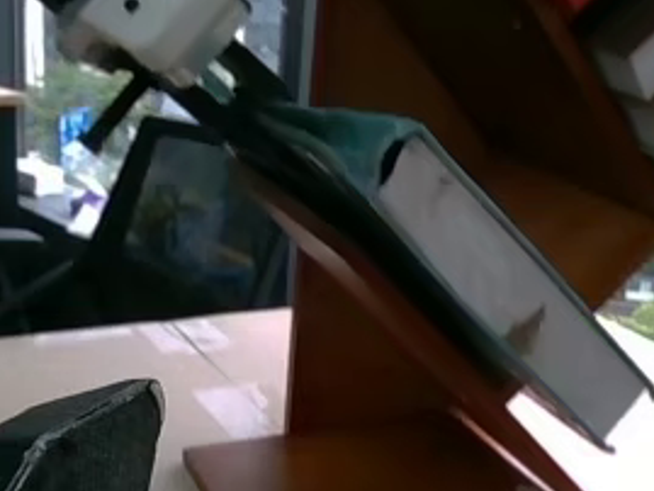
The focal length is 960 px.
Question: How far does the camera sit from the spot at pixel (237, 52)?
Answer: around 389 millimetres

Question: What's the depth to the spot at pixel (368, 30)?
Answer: around 500 millimetres

Question: the camera and the spot at pixel (638, 144) more than 200 millimetres apart?
Answer: yep

